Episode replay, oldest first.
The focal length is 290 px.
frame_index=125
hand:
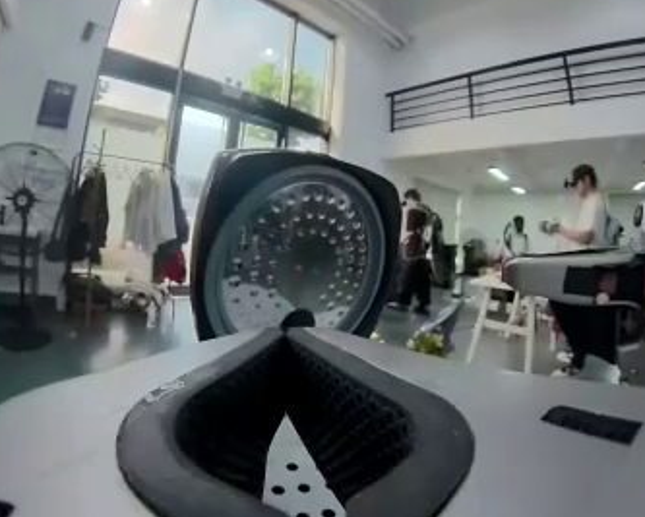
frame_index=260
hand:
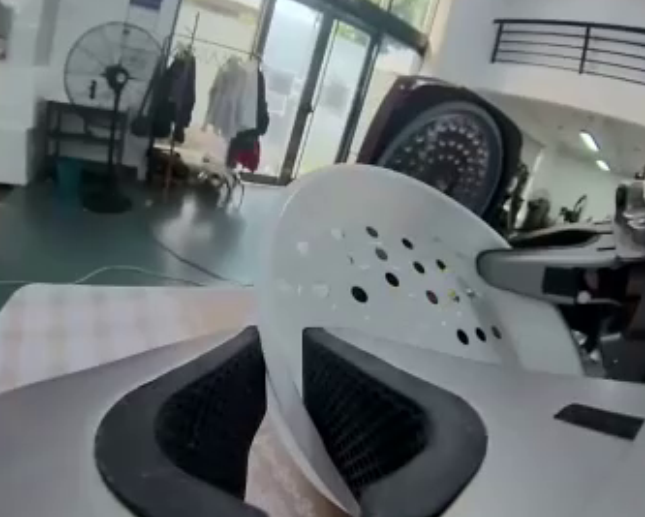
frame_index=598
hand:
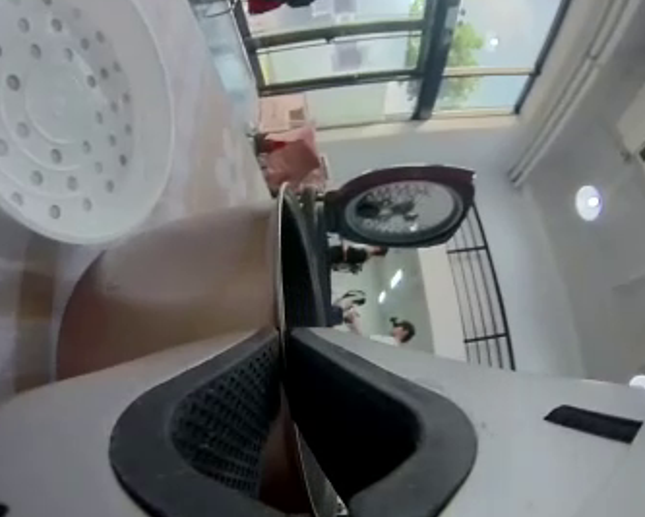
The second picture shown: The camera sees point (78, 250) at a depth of 1.43 meters.
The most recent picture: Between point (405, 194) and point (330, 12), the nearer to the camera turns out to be point (405, 194).
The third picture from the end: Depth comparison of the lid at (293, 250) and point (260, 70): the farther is point (260, 70).
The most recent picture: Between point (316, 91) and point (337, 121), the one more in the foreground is point (316, 91).
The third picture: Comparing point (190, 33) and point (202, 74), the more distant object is point (202, 74).
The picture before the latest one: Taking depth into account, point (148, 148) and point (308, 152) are 2.05 meters apart.
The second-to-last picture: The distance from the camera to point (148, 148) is 2.35 meters.
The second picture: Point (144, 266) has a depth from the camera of 1.60 meters.
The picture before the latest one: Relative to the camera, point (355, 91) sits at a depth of 3.50 meters.
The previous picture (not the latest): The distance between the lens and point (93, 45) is 1.62 meters.
